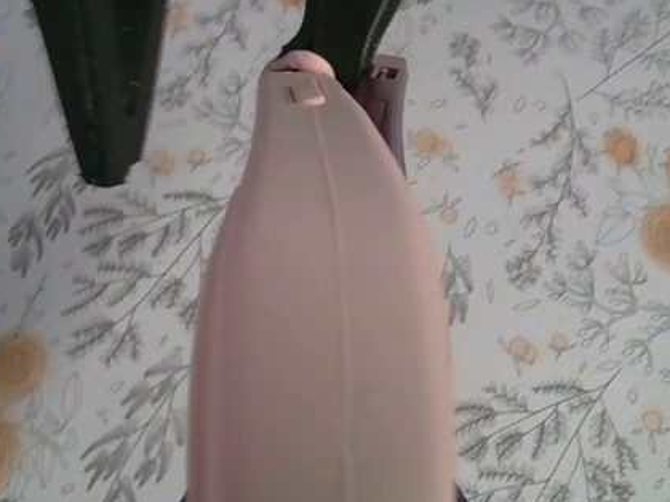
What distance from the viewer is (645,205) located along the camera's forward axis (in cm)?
37.1

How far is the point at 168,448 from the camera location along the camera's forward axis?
0.316 m

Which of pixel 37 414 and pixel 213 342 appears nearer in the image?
pixel 213 342

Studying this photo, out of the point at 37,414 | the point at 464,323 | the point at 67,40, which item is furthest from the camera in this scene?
the point at 464,323

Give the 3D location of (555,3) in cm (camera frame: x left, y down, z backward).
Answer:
(-12.9, -14.5, -40.1)

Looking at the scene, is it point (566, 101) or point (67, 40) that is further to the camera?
point (566, 101)

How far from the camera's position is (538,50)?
39.1cm

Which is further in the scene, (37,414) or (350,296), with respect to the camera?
(37,414)

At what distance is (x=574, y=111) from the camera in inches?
15.06

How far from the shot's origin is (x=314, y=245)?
67 mm

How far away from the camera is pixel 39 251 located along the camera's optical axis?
1.094 feet

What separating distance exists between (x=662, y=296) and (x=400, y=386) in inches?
13.22

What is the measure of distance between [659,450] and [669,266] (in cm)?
9.1

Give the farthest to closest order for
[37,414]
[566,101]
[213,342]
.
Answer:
[566,101]
[37,414]
[213,342]

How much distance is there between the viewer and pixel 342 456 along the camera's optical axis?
0.059 m

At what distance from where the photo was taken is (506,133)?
37.4 cm

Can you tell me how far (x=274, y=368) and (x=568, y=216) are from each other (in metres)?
0.330

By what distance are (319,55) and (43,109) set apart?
295 millimetres

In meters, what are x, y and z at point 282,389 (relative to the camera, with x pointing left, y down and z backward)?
(0.005, 0.012, -0.061)

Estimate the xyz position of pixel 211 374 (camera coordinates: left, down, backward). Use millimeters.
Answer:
(11, 11, -64)

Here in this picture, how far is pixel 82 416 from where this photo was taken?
31.6cm

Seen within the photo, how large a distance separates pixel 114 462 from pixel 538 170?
0.255 meters

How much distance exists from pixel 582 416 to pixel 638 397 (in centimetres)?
3.0
